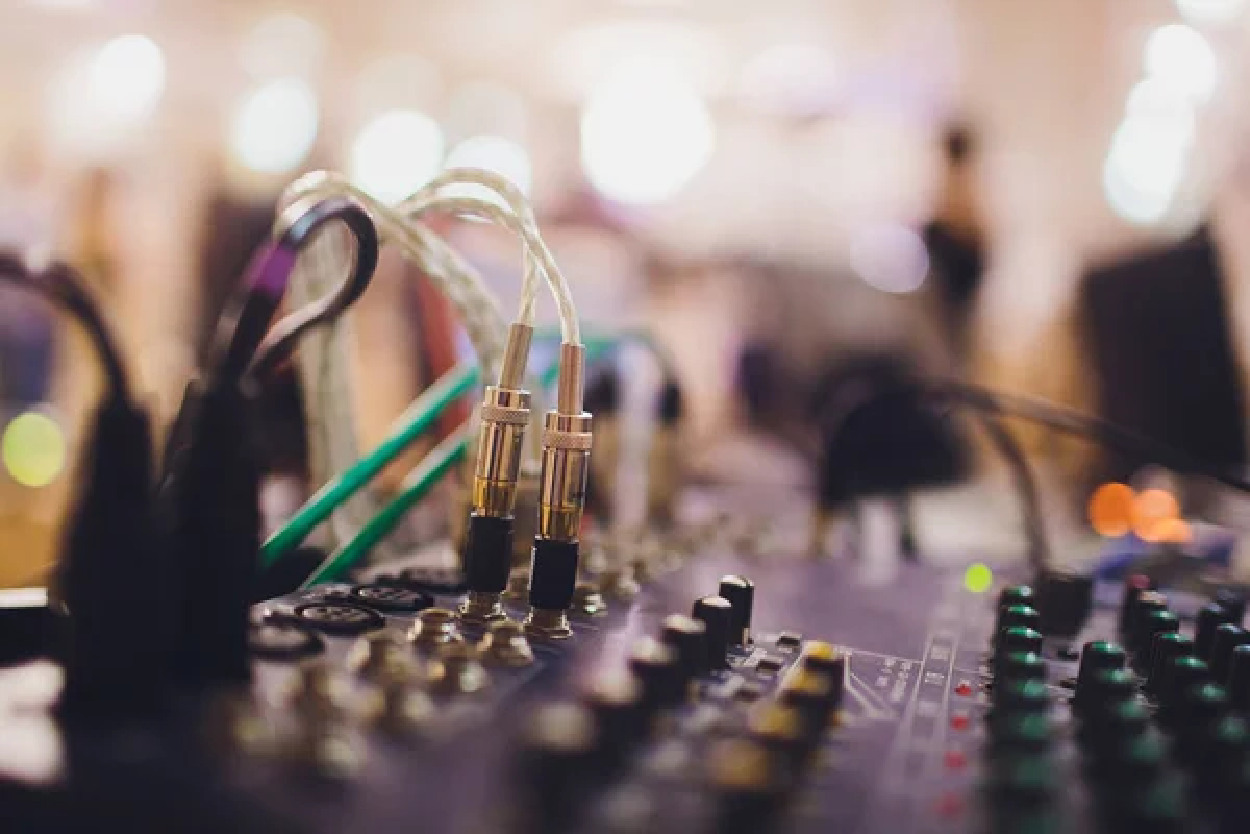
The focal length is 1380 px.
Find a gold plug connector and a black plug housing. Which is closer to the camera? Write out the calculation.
Gold plug connector: at (561, 501), depth ≈ 34.5 cm
Black plug housing: at (113, 578), depth ≈ 27.3 cm
Depths: 27.3 < 34.5
Answer: black plug housing
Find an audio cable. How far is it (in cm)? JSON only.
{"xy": [230, 445], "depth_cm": 28.7}
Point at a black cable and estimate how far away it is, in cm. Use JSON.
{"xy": [998, 443], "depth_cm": 54.7}
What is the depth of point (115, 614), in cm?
27.3
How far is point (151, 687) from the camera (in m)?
0.27
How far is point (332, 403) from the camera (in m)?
0.44
